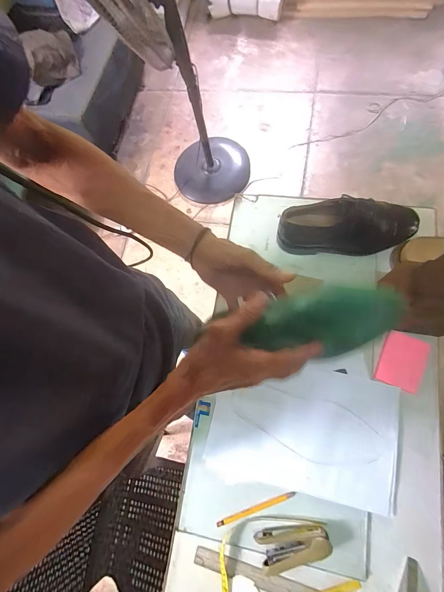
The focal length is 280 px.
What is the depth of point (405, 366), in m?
0.530
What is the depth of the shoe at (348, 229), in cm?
57.3
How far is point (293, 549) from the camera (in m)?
0.447
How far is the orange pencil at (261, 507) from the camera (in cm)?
50.1
